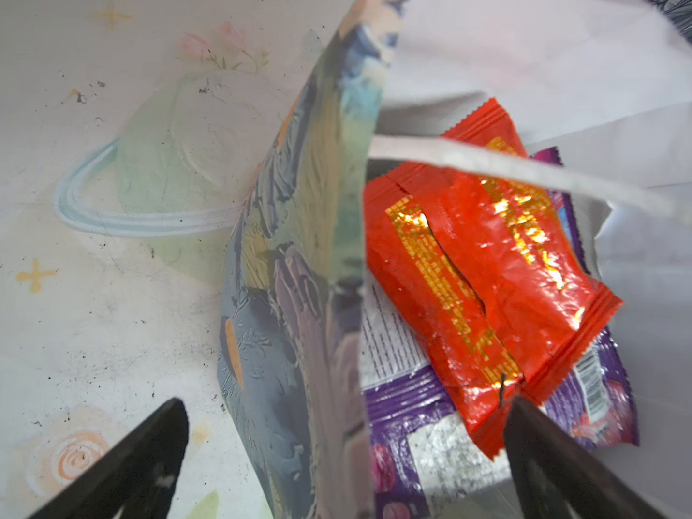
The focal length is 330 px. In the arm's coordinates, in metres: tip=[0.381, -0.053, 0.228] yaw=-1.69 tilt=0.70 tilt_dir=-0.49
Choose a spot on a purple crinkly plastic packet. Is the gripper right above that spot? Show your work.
Purple crinkly plastic packet: pixel (404, 402)
Spot straight below the gripper: (274, 337)
Offset right in the image ≈ 0.030 m
Offset up in the image ≈ -0.003 m
Image right, in the arm's axes = (cos(yaw), sin(yaw)) = (cos(-1.69), sin(-1.69)) = (-0.119, -0.993)
Image up, in the arm's axes = (-sin(yaw), cos(yaw)) = (0.993, -0.119)
Move = offset right * image right + offset up * image up = 0.030 * (-0.119, -0.993) + (-0.003) * (0.993, -0.119) = (-0.007, -0.029) m
Target = tip + move = (0.381, -0.053) + (-0.007, -0.029) = (0.374, -0.082) m
Distance to move = sqrt((-0.007)^2 + (-0.029)^2) = 0.030 m
Lined up (within 0.02 m)? 0.030 >= 0.02, so no
